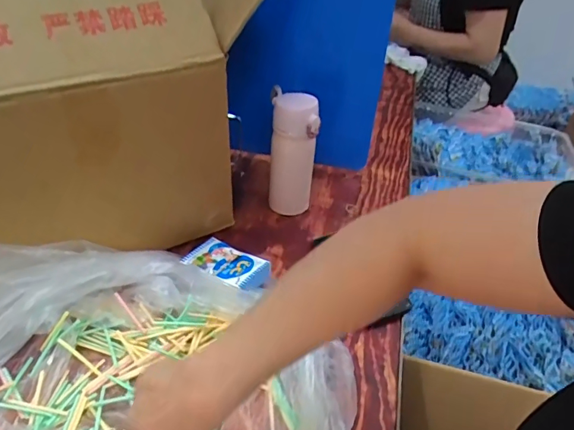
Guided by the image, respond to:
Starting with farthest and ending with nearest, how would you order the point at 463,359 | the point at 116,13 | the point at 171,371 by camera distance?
the point at 463,359 > the point at 116,13 > the point at 171,371

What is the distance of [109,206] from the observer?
0.603m

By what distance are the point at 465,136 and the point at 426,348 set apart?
752 mm

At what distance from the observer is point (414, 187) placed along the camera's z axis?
1.027 m

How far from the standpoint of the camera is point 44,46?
477 mm

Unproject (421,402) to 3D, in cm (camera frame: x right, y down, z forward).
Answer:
(19.1, 26.6, 63.9)

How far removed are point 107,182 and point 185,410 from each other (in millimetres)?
325

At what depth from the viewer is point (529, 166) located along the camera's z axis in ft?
3.723

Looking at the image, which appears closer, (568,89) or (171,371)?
(171,371)

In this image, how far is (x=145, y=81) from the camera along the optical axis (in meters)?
0.516

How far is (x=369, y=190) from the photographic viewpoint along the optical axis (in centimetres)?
81.2

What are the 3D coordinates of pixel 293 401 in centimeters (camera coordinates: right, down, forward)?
(0.7, 19.0, 45.9)

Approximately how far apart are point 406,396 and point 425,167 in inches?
23.79

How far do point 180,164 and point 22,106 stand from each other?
0.699 ft

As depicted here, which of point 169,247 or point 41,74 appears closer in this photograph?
point 41,74

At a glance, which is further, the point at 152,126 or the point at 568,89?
the point at 568,89

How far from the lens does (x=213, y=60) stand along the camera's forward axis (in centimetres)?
52.2

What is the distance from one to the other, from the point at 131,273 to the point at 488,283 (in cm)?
41.3

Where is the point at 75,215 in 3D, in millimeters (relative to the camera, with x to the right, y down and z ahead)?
(-271, 1, 577)

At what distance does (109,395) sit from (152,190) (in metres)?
0.270

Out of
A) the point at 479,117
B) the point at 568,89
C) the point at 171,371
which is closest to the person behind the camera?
the point at 171,371

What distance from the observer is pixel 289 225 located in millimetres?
719

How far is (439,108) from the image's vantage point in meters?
1.433
